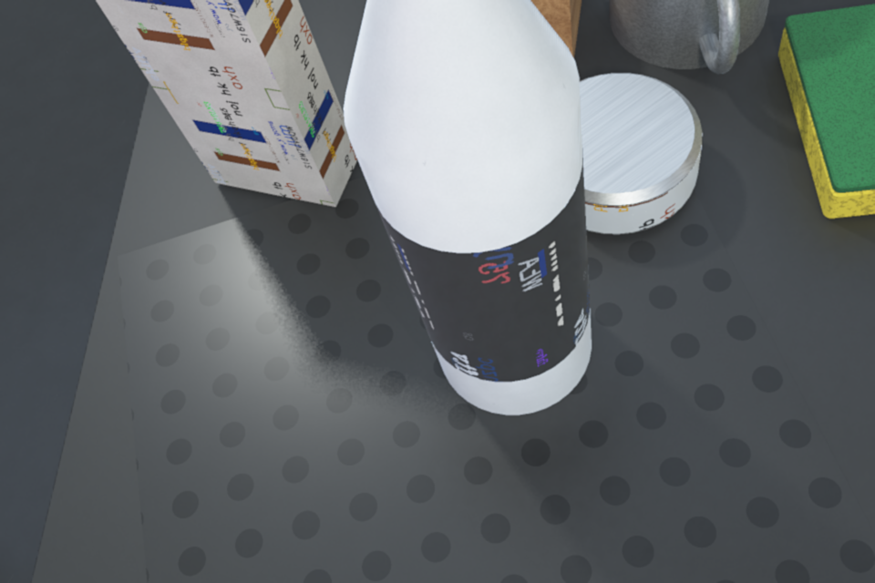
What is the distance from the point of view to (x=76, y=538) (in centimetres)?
43.7

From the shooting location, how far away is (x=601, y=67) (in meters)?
0.524

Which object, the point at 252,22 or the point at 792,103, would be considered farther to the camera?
the point at 792,103

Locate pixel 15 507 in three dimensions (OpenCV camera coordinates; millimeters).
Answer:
(-693, 356, 1470)

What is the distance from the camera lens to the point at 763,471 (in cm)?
39.5

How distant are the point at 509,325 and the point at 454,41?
135mm

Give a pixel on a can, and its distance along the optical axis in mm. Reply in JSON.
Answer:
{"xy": [636, 151], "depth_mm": 446}

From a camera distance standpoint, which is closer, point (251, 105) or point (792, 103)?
point (251, 105)

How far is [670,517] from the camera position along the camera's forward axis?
392mm

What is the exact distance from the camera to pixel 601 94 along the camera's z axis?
468mm

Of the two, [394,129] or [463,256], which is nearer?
[394,129]

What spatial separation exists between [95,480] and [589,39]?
371mm

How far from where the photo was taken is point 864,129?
43.9 cm

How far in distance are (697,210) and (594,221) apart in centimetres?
5.6

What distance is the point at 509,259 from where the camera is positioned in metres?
0.305

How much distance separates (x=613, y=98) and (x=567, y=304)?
0.156 metres

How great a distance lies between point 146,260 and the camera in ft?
1.674

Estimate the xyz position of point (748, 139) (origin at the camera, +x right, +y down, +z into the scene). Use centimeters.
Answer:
(16.8, -8.2, 48.2)
